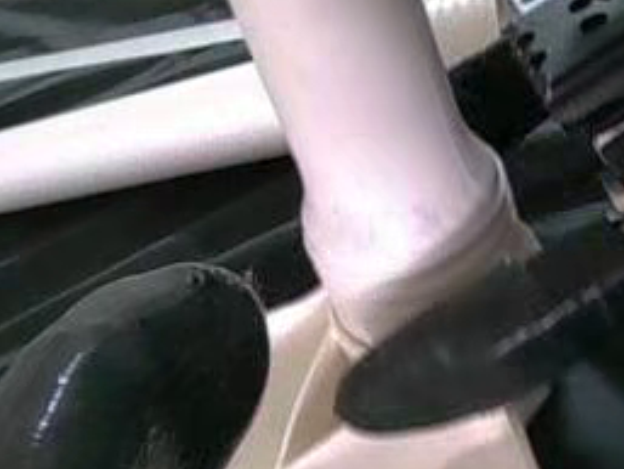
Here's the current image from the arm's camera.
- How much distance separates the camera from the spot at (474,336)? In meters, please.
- The spot at (474,336) sits 0.192 meters from the camera.
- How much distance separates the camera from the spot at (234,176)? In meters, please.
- The spot at (234,176) sits 0.412 meters from the camera.
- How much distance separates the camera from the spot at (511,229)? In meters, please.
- The spot at (511,229) sits 0.211 meters from the camera.
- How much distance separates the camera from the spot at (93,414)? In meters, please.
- The spot at (93,414) sits 0.070 meters from the camera.
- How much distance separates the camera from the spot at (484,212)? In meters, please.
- The spot at (484,212) sits 0.207 meters from the camera.
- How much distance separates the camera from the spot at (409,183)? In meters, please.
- The spot at (409,183) sits 0.205 meters from the camera.
